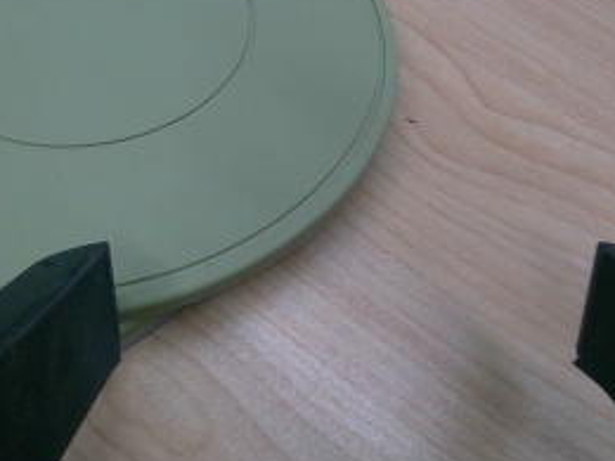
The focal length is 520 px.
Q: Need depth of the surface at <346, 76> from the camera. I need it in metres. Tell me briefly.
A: The surface at <346, 76> sits 0.125 m from the camera.
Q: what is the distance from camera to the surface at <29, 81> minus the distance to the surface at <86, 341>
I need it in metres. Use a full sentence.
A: Seen from the camera, the surface at <29, 81> lies further off than the surface at <86, 341> by about 0.036 m.
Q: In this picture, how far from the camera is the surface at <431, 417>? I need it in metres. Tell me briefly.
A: The surface at <431, 417> sits 0.108 m from the camera.
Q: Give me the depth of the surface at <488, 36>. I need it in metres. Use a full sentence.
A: The distance from the camera to the surface at <488, 36> is 0.166 m.
